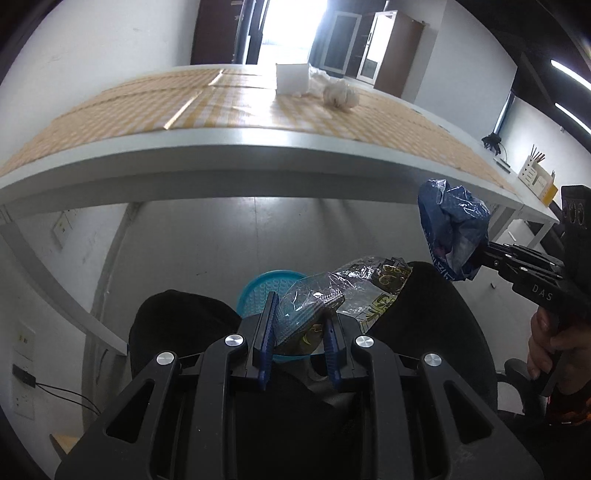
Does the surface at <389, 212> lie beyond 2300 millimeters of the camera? No.
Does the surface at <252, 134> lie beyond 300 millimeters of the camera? No.
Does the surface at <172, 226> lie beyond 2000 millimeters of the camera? No.
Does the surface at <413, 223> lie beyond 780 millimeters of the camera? Yes.
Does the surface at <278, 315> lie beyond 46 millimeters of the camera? Yes.
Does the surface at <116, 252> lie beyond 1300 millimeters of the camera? No.
